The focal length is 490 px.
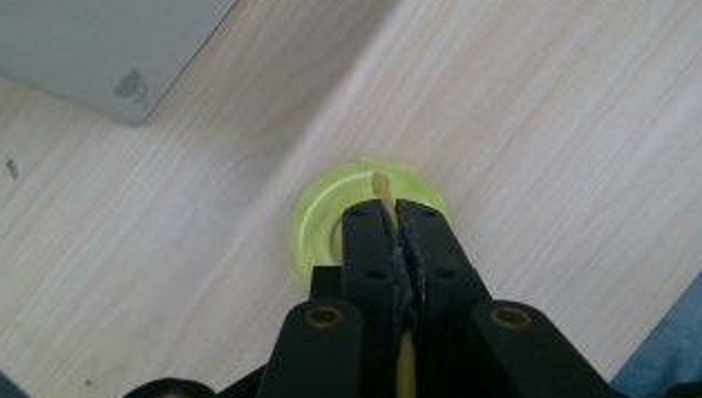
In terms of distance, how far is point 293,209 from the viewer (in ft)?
0.90

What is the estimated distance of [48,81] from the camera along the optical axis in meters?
0.23

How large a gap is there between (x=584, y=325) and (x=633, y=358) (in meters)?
0.07

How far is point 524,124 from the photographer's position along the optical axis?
29.3 cm

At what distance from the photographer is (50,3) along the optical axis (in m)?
0.20

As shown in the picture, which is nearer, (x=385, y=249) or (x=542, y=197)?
(x=385, y=249)

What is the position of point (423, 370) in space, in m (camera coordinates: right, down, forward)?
(0.013, 0.030, 0.084)

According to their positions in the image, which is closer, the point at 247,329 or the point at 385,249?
the point at 385,249

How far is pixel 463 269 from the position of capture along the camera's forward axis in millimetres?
89

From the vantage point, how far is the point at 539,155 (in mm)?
291

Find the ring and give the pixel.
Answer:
[320,222]

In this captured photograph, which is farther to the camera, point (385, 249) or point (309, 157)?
point (309, 157)

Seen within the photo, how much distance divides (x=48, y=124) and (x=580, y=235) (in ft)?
1.14

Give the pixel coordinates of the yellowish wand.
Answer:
(387, 209)

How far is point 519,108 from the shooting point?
0.29 m

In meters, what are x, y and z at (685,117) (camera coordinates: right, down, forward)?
(0.195, -0.048, 0.285)

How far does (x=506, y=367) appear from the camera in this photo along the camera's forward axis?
0.06 meters

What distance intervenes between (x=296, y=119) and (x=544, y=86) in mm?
151

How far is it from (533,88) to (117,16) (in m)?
0.23
